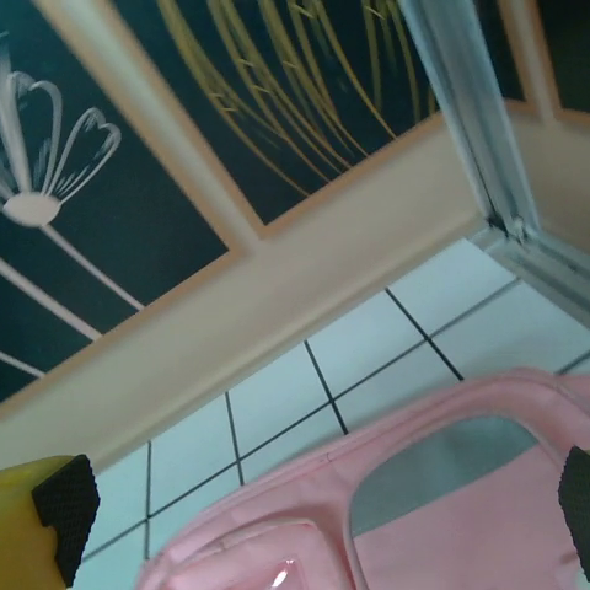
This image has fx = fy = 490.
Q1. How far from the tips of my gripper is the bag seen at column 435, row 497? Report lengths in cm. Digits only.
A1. 18.7

